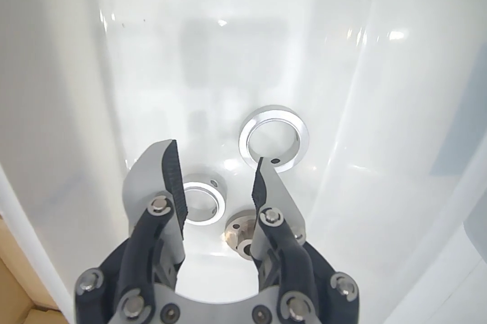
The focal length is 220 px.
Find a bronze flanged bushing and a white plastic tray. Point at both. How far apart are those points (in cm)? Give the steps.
Bronze flanged bushing: pixel (240, 233), depth ~ 20.2 cm
White plastic tray: pixel (46, 125), depth ~ 15.1 cm
Difference across the image ~ 17.2 cm
Depth difference = 20.2 - 15.1 = 5.1 cm
Distance = sqrt(difference across the image**2 + depth difference**2) = sqrt(17.2**2 + 5.1**2) = 17.9 cm
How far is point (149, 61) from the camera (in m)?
0.149
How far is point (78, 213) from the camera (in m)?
0.184
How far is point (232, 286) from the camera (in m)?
0.263
